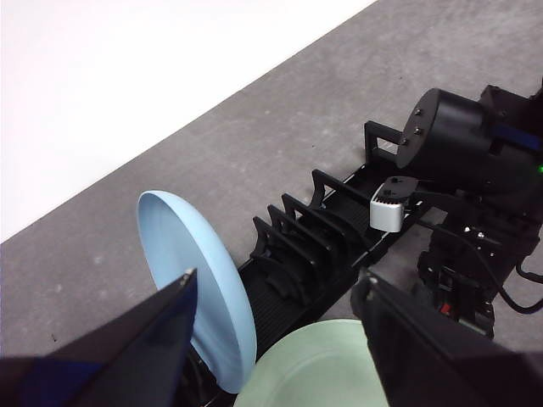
Which side of the blue plate located at x=180, y=241 would you tap to send it away from the middle of the picture, right or left?
=> right
Would a gripper starting at the left edge of the image have less or more risk of hitting the blue plate located at x=180, y=241 than one at the right edge?
=> more
